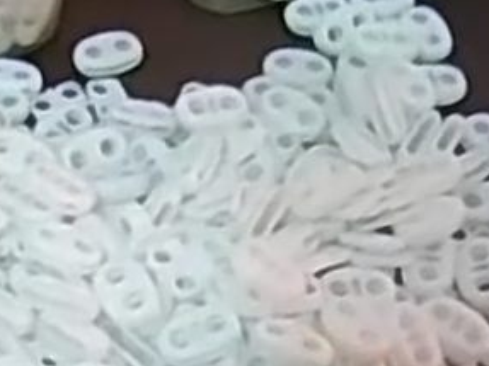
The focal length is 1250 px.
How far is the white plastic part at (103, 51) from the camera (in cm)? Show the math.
Endpoints: (72, 59), (143, 50)
Real size ≈ 2.3 cm
Size in pixels = √((143 − 72)² + (59 − 50)²) = 72 px
Distance from the camera = focal length × real size / size in pixels = 1250 × 2.3 / 72 = 39.9 cm
